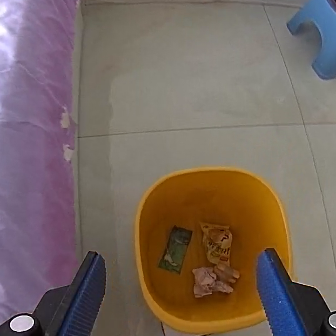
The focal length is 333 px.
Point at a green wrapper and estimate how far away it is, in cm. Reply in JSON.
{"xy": [174, 255], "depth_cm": 63.1}
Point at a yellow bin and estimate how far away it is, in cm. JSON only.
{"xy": [270, 208], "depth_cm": 47.4}
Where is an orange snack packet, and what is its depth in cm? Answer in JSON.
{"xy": [217, 241], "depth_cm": 61.7}
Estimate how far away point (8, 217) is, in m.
0.313
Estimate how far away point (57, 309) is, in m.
0.083
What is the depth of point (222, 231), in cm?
62.2
